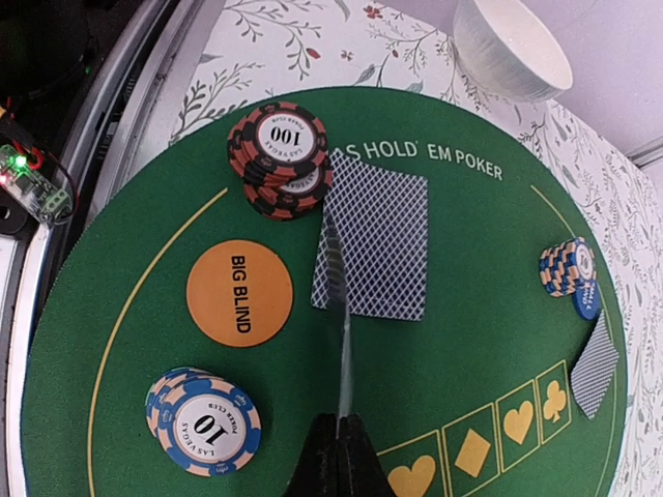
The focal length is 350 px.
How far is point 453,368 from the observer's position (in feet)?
0.616

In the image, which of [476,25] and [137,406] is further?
[476,25]

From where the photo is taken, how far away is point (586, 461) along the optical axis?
0.714ft

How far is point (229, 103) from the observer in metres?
0.180

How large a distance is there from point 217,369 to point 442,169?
0.180 meters

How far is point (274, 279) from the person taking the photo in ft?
0.525

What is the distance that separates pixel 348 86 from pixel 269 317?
150 millimetres

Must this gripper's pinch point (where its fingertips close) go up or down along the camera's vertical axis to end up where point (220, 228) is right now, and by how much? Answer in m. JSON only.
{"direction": "up", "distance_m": 0.061}

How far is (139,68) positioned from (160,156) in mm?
81

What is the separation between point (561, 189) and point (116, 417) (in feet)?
1.210

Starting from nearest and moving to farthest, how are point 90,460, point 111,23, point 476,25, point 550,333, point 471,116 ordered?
point 90,460
point 111,23
point 476,25
point 550,333
point 471,116

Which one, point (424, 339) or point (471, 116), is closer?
point (424, 339)

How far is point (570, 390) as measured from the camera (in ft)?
0.735

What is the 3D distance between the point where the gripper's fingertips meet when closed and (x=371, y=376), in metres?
0.079

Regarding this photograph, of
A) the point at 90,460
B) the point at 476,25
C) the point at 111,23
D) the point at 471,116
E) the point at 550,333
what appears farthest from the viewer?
the point at 471,116

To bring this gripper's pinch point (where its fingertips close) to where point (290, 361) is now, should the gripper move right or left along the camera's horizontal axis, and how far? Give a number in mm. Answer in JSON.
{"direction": "left", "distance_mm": 21}

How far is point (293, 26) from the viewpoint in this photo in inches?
8.35

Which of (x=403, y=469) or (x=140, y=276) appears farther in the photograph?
(x=403, y=469)

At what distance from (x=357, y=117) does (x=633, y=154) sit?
0.601 meters

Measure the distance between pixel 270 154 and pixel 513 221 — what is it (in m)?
0.184

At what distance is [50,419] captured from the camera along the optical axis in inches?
4.22

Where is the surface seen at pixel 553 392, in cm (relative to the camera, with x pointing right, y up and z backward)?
(16.7, -11.1, -21.6)

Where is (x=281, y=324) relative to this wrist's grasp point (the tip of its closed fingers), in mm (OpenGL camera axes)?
(-25, 17, -63)

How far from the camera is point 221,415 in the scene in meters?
0.118

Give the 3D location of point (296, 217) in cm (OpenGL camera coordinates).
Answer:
(-1.8, 1.4, -17.5)

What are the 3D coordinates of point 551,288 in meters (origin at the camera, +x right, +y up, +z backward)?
(0.166, -0.032, -0.233)

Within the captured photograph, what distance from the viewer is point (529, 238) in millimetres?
241
